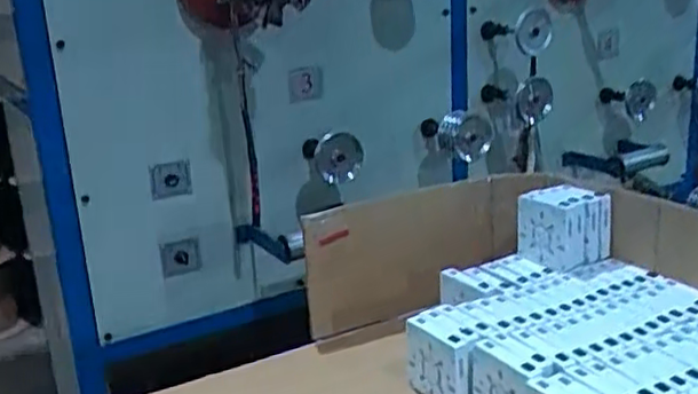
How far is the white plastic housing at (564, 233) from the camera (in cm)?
95.6
